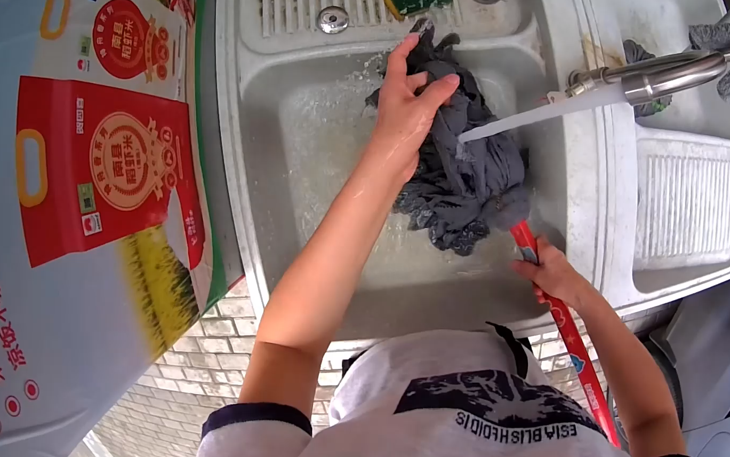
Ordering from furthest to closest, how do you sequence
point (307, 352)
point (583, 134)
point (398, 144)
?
point (583, 134), point (307, 352), point (398, 144)

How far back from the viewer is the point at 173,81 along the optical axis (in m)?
0.304

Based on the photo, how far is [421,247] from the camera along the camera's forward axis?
0.634 m

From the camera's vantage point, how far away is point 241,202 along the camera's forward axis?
0.445m

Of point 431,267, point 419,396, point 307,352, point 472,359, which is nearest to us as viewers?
point 419,396

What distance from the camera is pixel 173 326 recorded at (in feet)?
0.936

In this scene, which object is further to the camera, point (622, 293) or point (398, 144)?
point (622, 293)

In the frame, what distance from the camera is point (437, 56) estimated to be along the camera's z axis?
1.302ft

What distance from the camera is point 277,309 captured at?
29.5 cm

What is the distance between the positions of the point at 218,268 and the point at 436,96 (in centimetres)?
32.6

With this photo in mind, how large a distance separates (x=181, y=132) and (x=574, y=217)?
1.794ft

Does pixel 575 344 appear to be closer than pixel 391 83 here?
No

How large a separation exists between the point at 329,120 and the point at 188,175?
0.314 metres

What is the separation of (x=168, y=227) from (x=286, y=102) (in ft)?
1.127

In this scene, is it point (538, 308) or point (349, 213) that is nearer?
point (349, 213)

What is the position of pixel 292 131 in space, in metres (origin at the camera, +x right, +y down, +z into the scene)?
(-0.133, -0.177, 0.575)

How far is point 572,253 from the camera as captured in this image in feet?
1.423

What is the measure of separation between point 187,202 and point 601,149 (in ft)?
1.873

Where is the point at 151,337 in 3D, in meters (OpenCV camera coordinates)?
(-0.198, 0.097, 0.243)

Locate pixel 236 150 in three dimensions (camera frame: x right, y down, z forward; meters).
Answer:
(-0.182, -0.110, 0.431)

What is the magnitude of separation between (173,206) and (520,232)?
0.449 m

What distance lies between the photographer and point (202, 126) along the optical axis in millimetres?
374

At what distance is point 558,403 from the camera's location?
196mm
